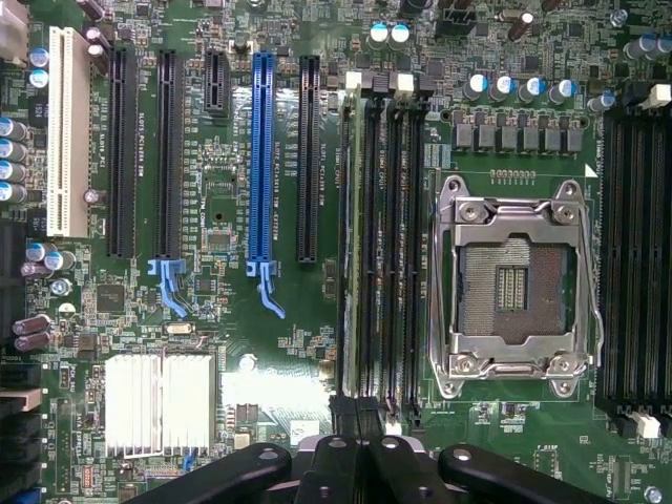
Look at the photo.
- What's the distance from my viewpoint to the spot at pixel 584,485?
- 0.198 m
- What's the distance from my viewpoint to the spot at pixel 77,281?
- 0.183 m
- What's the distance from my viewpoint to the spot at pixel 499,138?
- 0.190 m
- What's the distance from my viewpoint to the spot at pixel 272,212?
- 0.187 m
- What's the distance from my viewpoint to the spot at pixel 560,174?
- 0.195 m
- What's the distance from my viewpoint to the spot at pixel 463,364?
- 0.189 m
